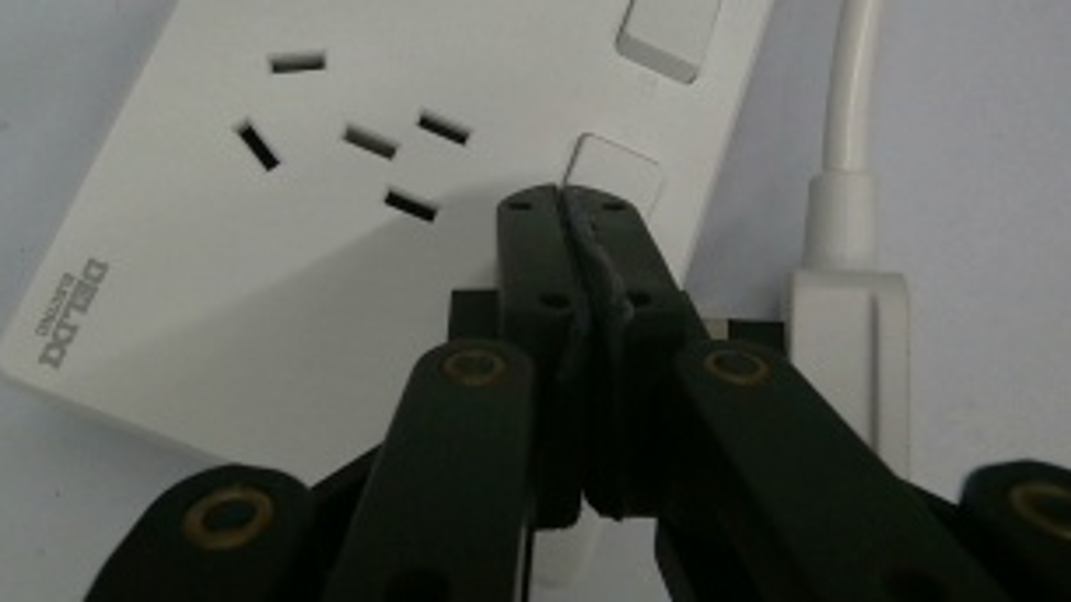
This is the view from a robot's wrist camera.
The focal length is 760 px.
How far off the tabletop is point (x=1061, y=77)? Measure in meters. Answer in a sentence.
Its height is 0.00m.
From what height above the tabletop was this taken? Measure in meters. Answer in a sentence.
The camera is at 0.13m.
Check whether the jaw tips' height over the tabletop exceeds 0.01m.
Yes
